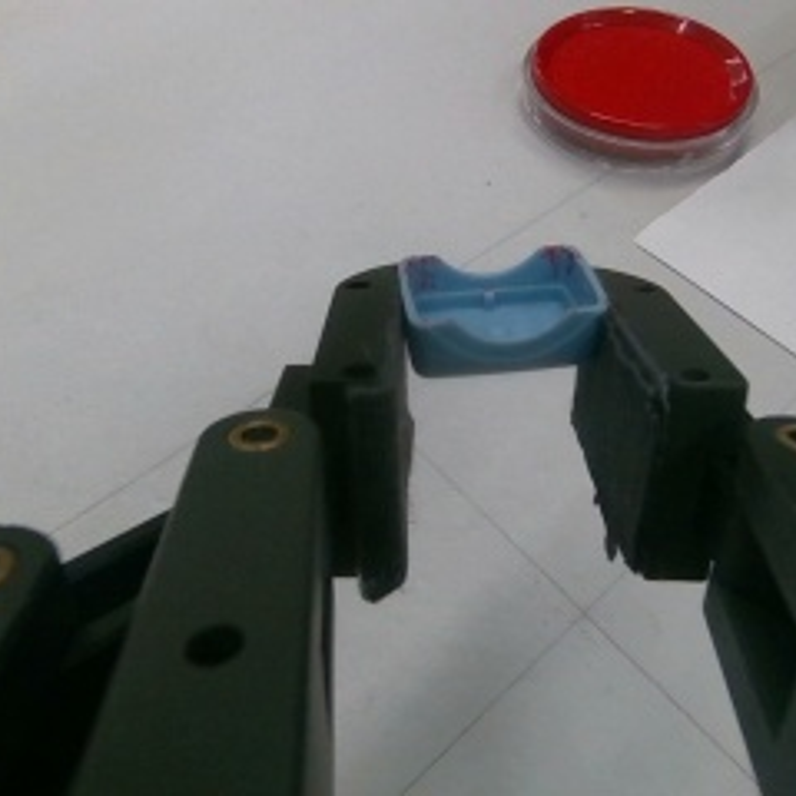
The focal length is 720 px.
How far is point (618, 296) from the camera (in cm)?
8.7
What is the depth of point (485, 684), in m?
0.147
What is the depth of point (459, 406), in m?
0.185
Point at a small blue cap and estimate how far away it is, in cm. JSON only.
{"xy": [502, 313], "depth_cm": 8.6}
